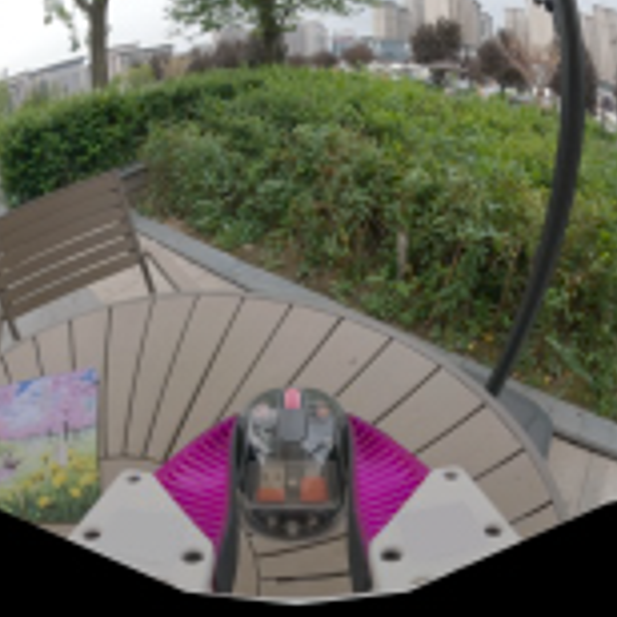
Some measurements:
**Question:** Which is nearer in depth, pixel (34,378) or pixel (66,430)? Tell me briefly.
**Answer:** Pixel (66,430) is nearer.

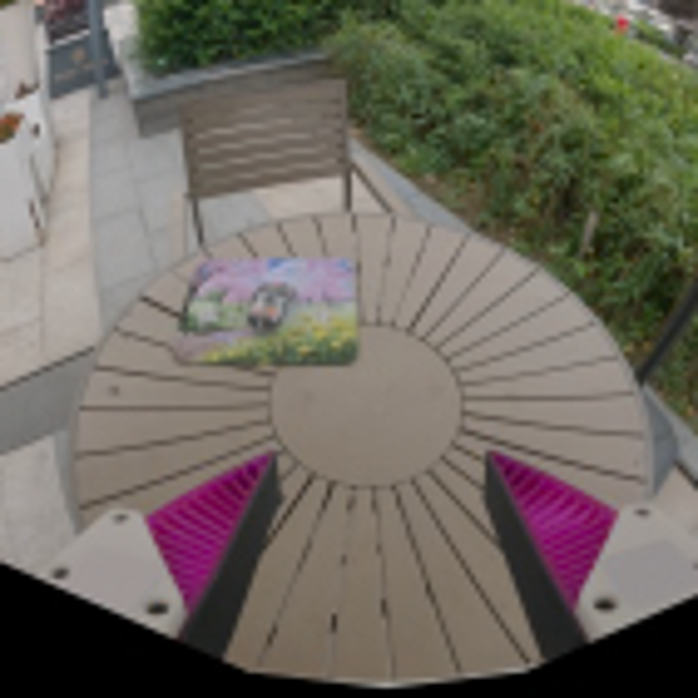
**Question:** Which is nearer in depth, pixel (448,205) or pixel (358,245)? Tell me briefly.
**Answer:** Pixel (358,245) is nearer.

